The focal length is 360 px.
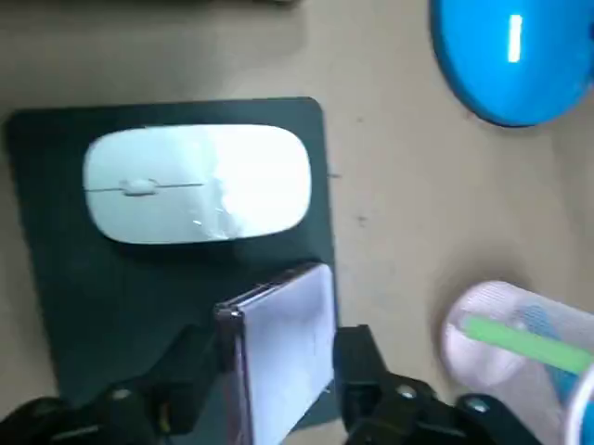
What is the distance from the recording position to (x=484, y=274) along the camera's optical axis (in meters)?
0.257

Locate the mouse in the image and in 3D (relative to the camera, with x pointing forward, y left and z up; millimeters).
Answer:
(197, 183), at (174, 50, 21)

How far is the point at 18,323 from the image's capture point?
18.3cm

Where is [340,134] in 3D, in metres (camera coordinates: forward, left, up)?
(0.216, -0.024, 0.055)

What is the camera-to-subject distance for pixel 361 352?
12.0cm

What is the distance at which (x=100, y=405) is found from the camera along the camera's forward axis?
9.0cm

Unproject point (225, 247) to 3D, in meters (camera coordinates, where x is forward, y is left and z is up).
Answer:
(0.206, 0.042, -0.012)

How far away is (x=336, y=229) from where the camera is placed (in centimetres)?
22.3

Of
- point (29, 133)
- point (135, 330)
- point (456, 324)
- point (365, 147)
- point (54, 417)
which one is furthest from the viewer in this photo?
point (456, 324)

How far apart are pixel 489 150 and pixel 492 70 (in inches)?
2.01

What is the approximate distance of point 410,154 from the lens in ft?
0.753

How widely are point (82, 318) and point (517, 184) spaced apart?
291 mm

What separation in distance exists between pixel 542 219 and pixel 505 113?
8.8 cm

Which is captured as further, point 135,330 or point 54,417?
point 135,330

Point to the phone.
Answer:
(292, 315)

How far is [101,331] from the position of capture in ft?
0.638

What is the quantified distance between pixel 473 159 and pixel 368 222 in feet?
0.286

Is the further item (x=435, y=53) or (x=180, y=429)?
(x=435, y=53)

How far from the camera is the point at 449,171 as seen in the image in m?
0.239
